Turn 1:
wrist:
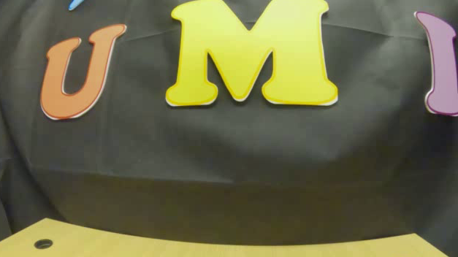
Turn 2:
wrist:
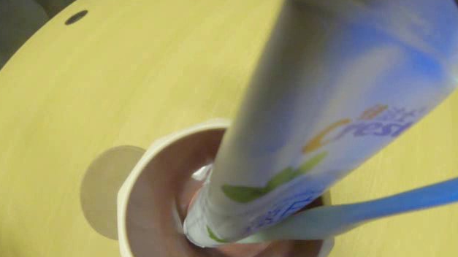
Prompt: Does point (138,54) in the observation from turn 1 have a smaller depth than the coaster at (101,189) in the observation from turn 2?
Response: No.

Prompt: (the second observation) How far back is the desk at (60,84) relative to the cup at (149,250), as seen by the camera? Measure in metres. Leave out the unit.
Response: 0.187

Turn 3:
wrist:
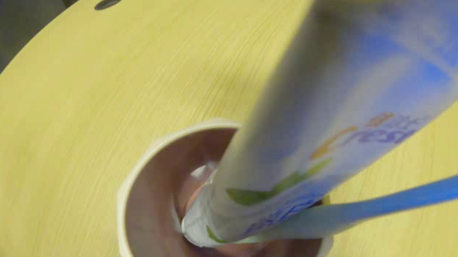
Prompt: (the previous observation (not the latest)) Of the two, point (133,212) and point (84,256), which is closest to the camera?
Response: point (133,212)

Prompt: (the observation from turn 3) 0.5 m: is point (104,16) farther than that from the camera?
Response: No.

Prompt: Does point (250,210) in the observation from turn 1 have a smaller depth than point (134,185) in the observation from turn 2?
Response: No.

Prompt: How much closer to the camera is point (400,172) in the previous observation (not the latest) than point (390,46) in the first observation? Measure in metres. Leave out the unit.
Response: 0.225

